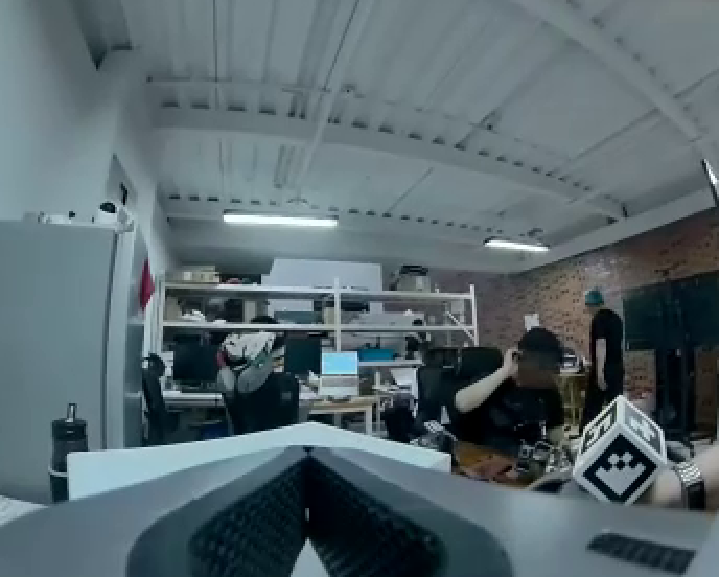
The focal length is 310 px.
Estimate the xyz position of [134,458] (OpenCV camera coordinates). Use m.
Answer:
(-0.296, 0.234, 0.326)

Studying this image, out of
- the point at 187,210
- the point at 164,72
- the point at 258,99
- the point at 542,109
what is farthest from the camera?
the point at 187,210

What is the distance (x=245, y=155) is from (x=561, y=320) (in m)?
4.945

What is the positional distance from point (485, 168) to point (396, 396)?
239.9 centimetres

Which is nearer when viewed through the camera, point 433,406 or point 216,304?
point 433,406

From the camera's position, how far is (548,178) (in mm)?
3227

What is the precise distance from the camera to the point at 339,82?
1.740 m

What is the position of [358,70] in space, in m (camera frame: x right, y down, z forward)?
(0.035, -1.449, 1.882)

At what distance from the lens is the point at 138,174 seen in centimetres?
168.1

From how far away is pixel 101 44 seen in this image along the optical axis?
1222mm

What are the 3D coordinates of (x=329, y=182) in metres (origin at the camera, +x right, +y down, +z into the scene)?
(-0.307, -1.143, 3.313)

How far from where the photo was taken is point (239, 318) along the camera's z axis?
3.591 metres

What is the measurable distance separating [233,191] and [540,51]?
3091mm

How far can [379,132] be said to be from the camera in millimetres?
2504

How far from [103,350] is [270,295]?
299.7 cm

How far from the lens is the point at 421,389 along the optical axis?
2.645m

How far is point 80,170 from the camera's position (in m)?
1.137

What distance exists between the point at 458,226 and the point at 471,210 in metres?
0.509

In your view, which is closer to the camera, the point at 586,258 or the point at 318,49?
the point at 318,49

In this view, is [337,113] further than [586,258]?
No

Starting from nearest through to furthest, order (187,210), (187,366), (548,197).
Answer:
1. (187,366)
2. (187,210)
3. (548,197)

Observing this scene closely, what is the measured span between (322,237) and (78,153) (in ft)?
10.433

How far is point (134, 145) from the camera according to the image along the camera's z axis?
154.6cm
